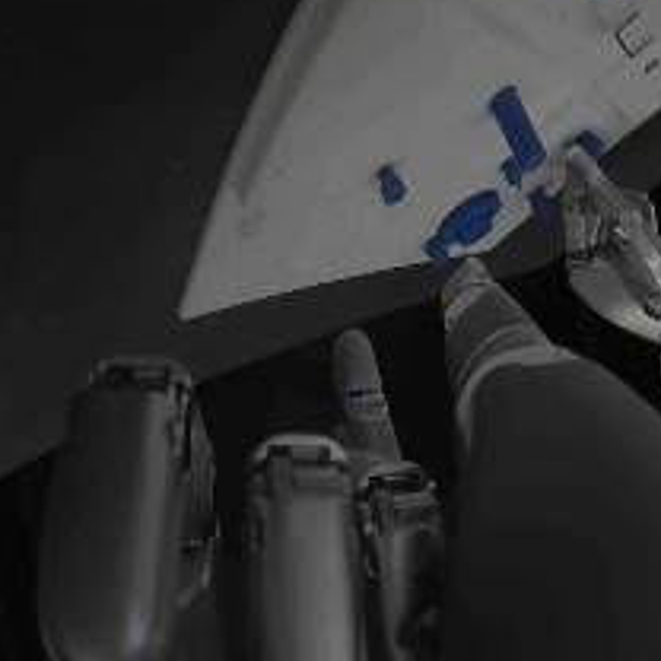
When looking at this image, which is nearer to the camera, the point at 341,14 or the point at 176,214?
the point at 341,14

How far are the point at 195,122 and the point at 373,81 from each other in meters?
0.07

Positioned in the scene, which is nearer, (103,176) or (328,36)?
(328,36)

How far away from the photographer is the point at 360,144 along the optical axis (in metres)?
0.20

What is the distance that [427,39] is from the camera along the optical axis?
0.16 m

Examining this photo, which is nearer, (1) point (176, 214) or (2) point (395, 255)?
(1) point (176, 214)

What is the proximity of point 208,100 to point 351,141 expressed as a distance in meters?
0.07

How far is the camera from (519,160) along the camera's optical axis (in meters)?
0.20

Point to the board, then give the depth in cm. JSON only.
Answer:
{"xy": [443, 65], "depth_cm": 17.6}

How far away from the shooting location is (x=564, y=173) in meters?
0.38

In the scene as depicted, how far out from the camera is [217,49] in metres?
0.15

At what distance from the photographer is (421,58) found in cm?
16.7

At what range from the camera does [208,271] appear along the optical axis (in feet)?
0.86

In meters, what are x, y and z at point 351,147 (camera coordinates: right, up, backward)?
(0.007, 0.070, -0.201)

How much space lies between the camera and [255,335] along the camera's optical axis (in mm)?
396

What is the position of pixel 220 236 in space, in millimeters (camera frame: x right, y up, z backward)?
(-62, 42, -239)

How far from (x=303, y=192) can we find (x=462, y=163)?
4.33 inches

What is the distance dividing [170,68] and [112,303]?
13.2 centimetres
